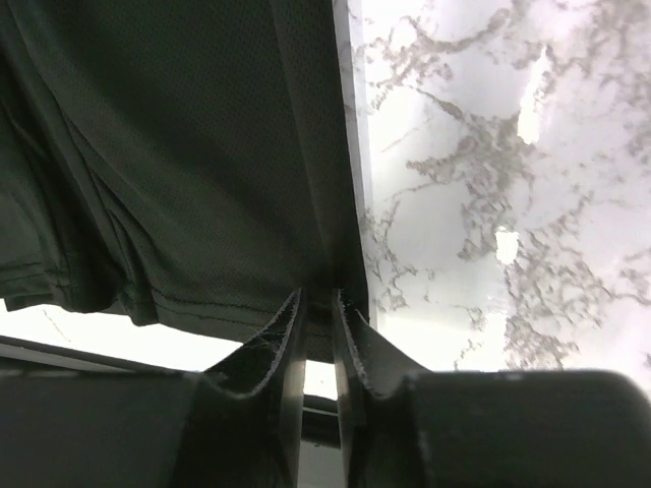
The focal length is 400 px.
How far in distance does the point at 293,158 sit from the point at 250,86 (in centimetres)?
2.5

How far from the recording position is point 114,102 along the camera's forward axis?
0.14m

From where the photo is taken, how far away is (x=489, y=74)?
0.337 ft

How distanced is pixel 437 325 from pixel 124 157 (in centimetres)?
13.1

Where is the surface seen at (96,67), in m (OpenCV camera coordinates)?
(-0.076, -0.059, 0.131)

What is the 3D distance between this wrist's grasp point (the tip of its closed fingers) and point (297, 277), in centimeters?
1.2

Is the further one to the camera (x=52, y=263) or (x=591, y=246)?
(x=52, y=263)

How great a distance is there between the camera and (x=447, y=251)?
0.13m

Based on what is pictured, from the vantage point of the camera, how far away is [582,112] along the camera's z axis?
100 millimetres

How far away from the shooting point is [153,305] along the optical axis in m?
0.18

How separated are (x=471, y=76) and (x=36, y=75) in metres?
0.15

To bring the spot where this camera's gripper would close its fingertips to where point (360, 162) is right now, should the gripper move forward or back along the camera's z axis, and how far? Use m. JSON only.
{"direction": "back", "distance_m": 0.024}

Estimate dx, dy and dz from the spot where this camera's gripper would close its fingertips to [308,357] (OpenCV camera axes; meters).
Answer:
(-0.004, 0.027, 0.019)

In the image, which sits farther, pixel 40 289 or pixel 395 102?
pixel 40 289

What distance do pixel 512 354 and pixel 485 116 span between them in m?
0.09

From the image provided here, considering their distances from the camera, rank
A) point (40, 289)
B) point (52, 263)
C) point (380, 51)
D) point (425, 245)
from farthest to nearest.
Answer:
1. point (40, 289)
2. point (52, 263)
3. point (425, 245)
4. point (380, 51)

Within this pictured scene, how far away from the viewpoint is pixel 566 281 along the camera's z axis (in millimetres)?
123

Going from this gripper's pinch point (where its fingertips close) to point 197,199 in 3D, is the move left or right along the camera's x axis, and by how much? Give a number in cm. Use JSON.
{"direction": "left", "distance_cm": 4.4}

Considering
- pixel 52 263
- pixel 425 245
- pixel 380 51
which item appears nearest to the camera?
pixel 380 51

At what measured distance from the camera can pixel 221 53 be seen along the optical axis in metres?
0.12

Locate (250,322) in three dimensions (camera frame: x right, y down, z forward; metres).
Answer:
(-0.031, 0.033, 0.168)

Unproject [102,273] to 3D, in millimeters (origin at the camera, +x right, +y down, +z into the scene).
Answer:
(-97, 13, 173)

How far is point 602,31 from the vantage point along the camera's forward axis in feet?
0.30

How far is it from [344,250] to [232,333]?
7.0 cm

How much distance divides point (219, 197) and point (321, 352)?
0.246ft

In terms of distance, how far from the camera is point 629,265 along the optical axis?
0.12 m
